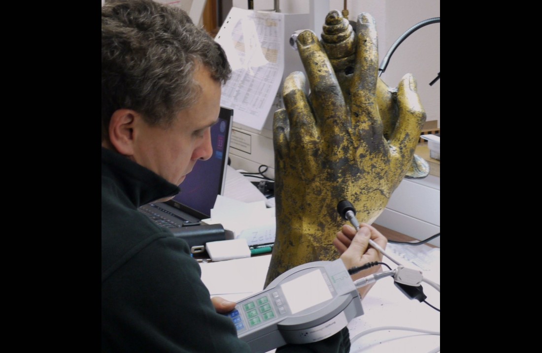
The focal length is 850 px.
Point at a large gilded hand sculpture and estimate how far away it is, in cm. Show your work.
Pixel: (337, 147)
Edge pixels: (265, 284), (372, 17)
Size in pixels = √((372 - 265)² + (284 - 17)²) = 288 px
Real size ≈ 45.0 cm
Depth = focal length · real size / size in pixels = 850 · 45.0 / 288 = 132.8 cm
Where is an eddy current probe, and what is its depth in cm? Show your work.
Pixel: (351, 217)
Edge pixels: (339, 202), (398, 265)
Size in pixels = √((398 - 339)² + (265 - 202)²) = 86 px
Real size ≈ 13.2 cm
Depth = focal length · real size / size in pixels = 850 · 13.2 / 86 = 130.5 cm
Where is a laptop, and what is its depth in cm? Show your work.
Pixel: (198, 182)
Edge pixels: (169, 227), (232, 110)
Size in pixels = √((232 - 169)² + (227 - 110)²) = 133 px
Real size ≈ 27.2 cm
Depth = focal length · real size / size in pixels = 850 · 27.2 / 133 = 173.8 cm
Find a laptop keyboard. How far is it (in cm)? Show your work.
Pixel: (162, 219)
Edge pixels: (137, 208), (189, 222)
Size in pixels = √((189 - 137)² + (222 - 208)²) = 54 px
Real size ≈ 10.9 cm
Depth = focal length · real size / size in pixels = 850 · 10.9 / 54 = 171.6 cm
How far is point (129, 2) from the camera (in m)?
1.03
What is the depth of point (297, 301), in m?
1.16
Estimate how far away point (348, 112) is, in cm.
133.1
